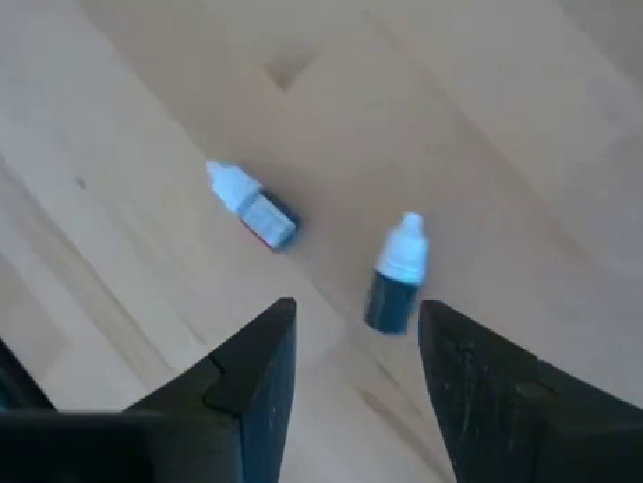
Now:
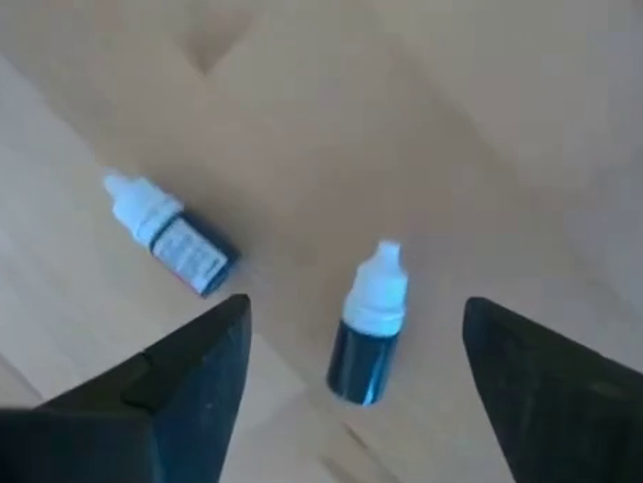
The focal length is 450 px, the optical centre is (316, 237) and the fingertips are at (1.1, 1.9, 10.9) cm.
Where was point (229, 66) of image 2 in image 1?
[301, 88]
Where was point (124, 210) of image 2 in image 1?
[220, 187]
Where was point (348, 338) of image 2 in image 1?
[380, 284]
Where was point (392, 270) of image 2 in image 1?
[415, 235]
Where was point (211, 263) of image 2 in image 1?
[283, 227]
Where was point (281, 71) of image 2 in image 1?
[338, 91]
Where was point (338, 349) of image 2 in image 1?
[372, 293]
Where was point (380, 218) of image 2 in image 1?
[407, 196]
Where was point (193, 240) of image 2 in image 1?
[270, 211]
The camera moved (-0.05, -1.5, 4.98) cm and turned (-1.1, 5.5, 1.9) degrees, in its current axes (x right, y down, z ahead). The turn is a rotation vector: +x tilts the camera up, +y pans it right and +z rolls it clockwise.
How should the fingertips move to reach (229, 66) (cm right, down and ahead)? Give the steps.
Match in image 1: (301, 88)
Lens distortion: small
With the camera's turn undone = (301, 88) rotated by (1.1, -5.5, -1.9) degrees = (252, 78)
Disparity in x = 252 − 229 = 23 px
Pixels from centre = 252 − 316 = -64 px
Depth = (focal length × move right − pixels from centre × move ahead) / disparity = (450 × (-0.05) − (-64) × 4.98) / 23 = (-22.5 − (-318.72)) / 23 = 296.22 / 23 = 12.9 cm
Right of the camera = (x − centre x) × depth / focal length = (229 − 316) × 12.9 / 450 = -2.5 cm
Down from the camera = (y − centre y) × depth / focal length = (66 − 237) × 12.9 / 450 = -4.9 cm
From the fingertips = (right, down, depth) − fingertips = (-2.5, -4.9, 12.9) − (1.1, 1.9, 10.9) = (-3.6, -6.8, 2.0) cm
Between the fingers? no
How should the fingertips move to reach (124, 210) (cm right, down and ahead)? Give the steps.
Match in image 1: (220, 187)
Lens distortion: small
With the camera's turn undone = (220, 187) rotated by (1.1, -5.5, -1.9) degrees = (172, 181)
Disparity in x = 172 − 124 = 48 px
Pixels from centre = 172 − 316 = -144 px
Depth = (focal length × move right − pixels from centre × move ahead) / disparity = (450 × (-0.05) − (-144) × 4.98) / 48 = (-22.5 − (-717.12)) / 48 = 694.62 / 48 = 14.5 cm
Right of the camera = (x − centre x) × depth / focal length = (124 − 316) × 14.5 / 450 = -6.2 cm
Down from the camera = (y − centre y) × depth / focal length = (210 − 237) × 14.5 / 450 = -0.9 cm
From the fingertips = (right, down, depth) − fingertips = (-6.2, -0.9, 14.5) − (1.1, 1.9, 10.9) = (-7.3, -2.8, 3.6) cm
Between the fingers? no
